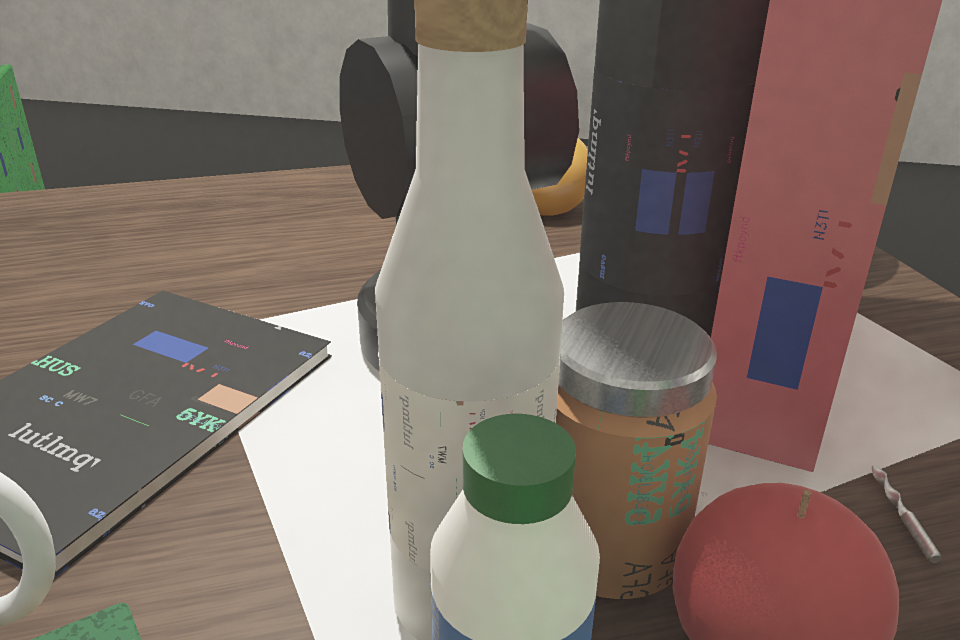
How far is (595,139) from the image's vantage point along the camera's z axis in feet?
1.493

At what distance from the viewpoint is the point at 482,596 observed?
21.9cm

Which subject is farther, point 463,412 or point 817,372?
point 817,372

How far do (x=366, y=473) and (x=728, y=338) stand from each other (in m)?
0.181

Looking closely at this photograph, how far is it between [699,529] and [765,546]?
2.7 centimetres

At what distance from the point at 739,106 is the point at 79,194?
54.4cm

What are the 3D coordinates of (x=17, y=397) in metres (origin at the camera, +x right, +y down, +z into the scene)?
(-0.238, 0.040, 0.427)

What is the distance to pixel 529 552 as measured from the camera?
0.708 ft

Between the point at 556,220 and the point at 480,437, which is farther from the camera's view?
the point at 556,220

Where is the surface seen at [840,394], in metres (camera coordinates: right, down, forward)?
(0.198, 0.041, 0.455)

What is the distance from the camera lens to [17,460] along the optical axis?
384 millimetres

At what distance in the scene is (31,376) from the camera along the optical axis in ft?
1.455

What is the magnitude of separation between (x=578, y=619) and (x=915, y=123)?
12.104ft

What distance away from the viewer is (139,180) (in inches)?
124.59

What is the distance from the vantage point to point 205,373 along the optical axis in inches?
17.63

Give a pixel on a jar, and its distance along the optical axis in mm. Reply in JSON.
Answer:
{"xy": [636, 434], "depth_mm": 284}

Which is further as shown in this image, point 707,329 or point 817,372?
point 707,329

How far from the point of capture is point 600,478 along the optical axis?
0.296 m
